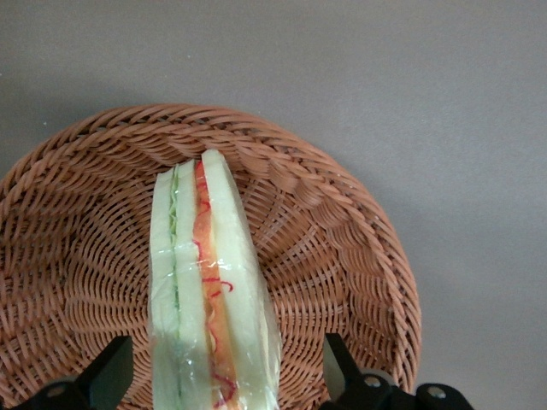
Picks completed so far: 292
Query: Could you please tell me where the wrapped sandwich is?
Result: The wrapped sandwich is in the woven basket.
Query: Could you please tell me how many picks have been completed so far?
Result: So far, 292 picks have been completed.
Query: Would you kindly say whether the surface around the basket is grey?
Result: Yes, it is grey.
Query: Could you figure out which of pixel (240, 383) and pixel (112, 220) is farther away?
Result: pixel (112, 220)
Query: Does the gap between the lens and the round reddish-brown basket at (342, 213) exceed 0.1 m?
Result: yep
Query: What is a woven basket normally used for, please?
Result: Holding or carrying things.
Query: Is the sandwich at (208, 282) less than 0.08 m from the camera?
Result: nope
